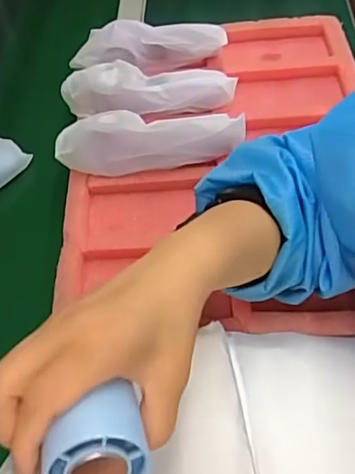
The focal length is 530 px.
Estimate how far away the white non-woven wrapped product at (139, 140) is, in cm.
57.3
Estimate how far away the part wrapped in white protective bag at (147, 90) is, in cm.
63.0
